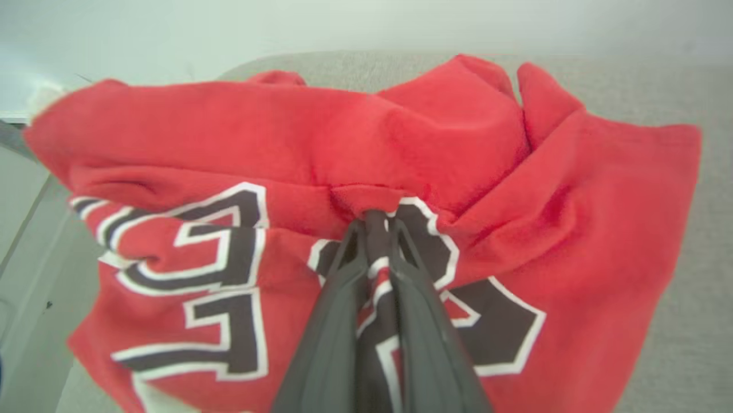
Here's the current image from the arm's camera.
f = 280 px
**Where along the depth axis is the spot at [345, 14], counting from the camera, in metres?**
That's 0.333 m.

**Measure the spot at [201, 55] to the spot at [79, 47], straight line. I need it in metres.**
They're about 0.210 m apart.

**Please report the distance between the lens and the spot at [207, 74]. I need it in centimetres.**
Estimated at 43.7 cm.

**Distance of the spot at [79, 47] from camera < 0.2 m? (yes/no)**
no

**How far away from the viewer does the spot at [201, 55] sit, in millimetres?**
The camera is 408 mm from the spot at [201, 55].

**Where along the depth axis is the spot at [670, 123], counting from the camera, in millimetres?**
About 161 mm from the camera.

